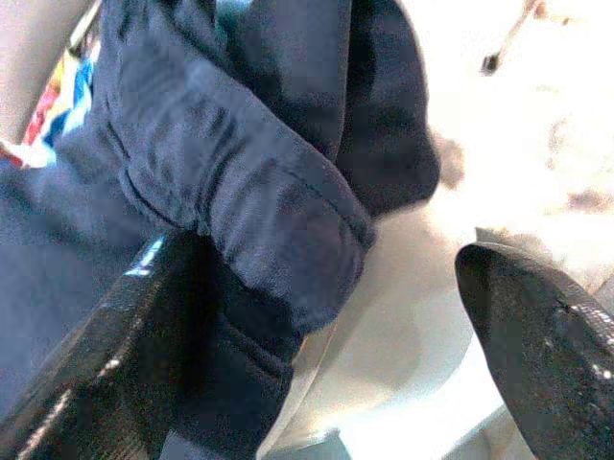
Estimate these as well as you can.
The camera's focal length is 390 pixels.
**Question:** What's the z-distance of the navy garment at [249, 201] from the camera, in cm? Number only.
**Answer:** 8.6

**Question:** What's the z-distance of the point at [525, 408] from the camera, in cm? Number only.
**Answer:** 7.8

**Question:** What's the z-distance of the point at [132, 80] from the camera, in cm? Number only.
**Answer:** 11.2

